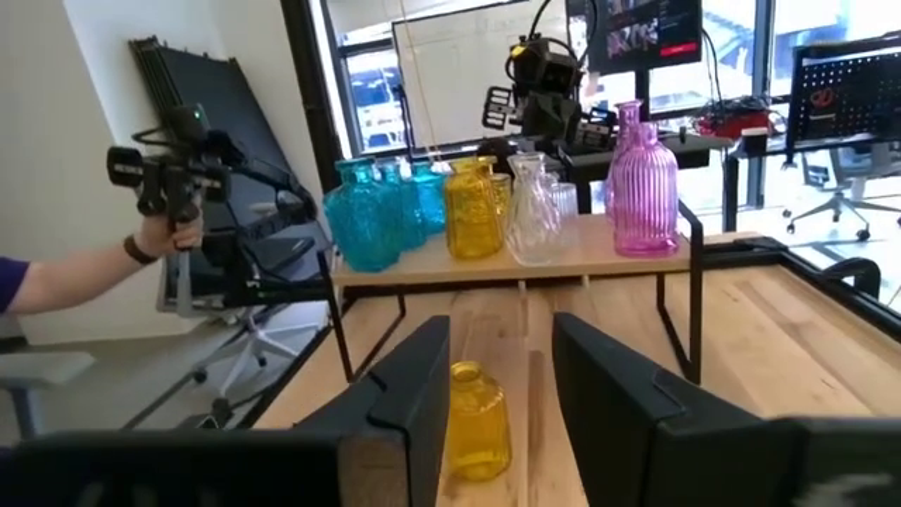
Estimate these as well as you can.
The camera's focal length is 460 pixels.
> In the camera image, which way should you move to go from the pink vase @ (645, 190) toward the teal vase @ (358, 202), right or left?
Left
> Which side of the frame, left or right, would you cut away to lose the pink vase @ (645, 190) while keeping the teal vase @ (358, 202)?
Right
